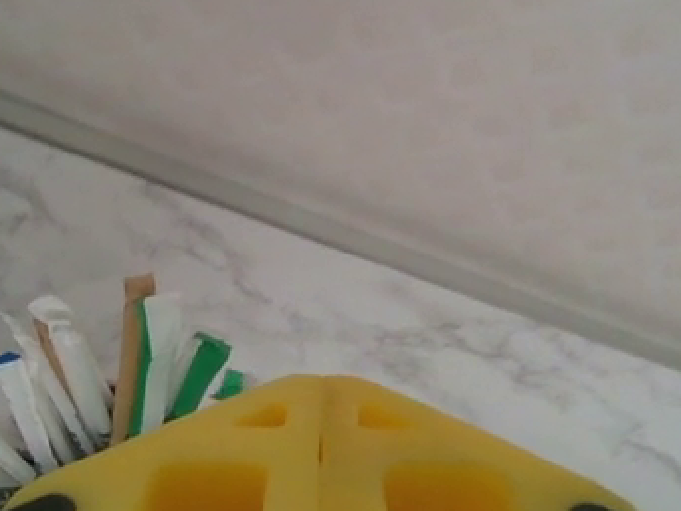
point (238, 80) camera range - 507 millimetres
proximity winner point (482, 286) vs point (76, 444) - point (76, 444)
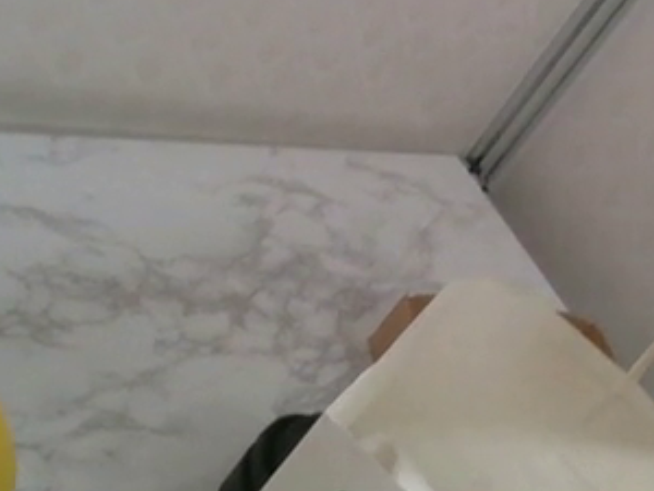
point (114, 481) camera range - 503 millimetres
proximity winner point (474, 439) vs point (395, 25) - point (474, 439)
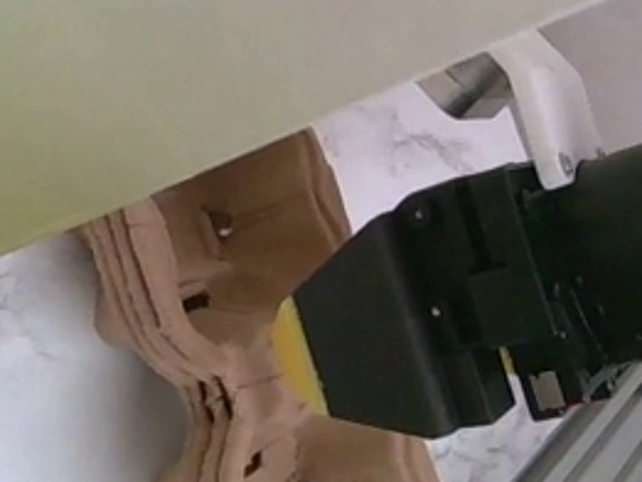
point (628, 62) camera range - 668 millimetres
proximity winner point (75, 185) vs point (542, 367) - point (75, 185)
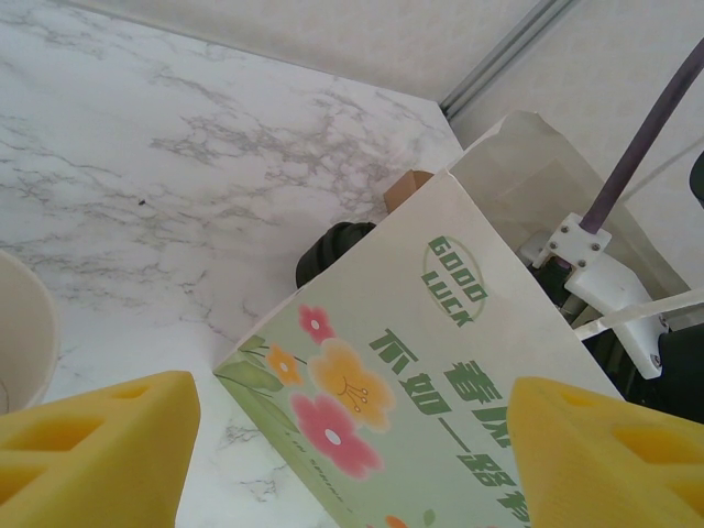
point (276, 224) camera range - 444 millimetres
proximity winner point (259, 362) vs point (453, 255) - point (453, 255)
